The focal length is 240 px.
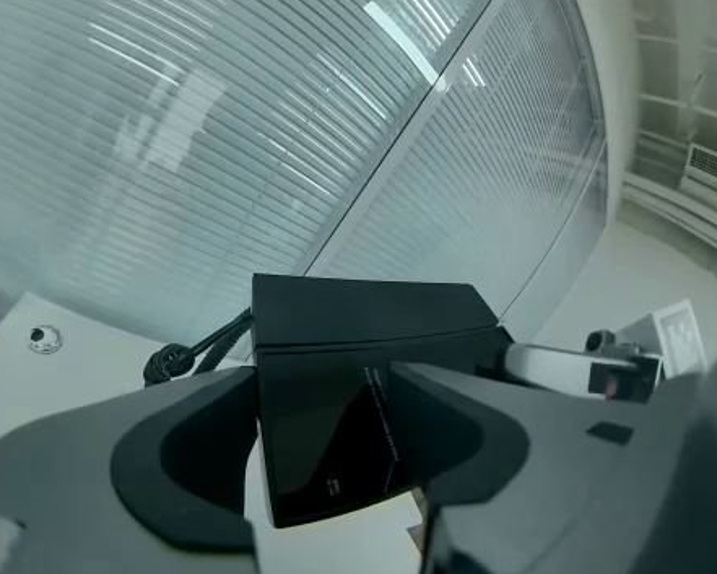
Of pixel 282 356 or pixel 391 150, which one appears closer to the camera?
pixel 282 356

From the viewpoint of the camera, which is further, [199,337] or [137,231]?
[199,337]

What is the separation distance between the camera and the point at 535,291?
1.296 metres

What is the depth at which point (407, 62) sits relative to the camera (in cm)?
36.5

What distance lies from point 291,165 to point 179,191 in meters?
0.210

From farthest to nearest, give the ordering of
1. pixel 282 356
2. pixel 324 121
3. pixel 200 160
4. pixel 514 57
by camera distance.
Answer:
pixel 514 57, pixel 324 121, pixel 200 160, pixel 282 356

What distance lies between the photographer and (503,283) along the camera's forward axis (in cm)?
102.5

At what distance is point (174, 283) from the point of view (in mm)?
425

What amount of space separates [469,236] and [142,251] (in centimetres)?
84.9

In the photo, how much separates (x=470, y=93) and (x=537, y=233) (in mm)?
746

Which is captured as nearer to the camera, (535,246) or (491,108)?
(491,108)

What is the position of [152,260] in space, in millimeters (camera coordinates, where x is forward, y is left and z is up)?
(376, 399, 39)

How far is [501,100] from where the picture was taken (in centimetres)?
51.1

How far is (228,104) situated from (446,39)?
1.555 feet

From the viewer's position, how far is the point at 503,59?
17.42 inches

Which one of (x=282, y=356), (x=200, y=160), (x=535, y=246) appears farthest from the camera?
(x=535, y=246)

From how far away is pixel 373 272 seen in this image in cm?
63.6

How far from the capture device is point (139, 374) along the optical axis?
35.4 centimetres

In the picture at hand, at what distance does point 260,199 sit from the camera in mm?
412

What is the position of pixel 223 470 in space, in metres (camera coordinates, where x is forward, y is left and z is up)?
(0.065, 0.041, -0.062)

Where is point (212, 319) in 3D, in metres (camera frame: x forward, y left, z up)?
(0.515, 0.338, -0.085)

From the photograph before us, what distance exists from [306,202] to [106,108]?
39.8 cm

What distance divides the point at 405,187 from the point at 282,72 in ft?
1.156
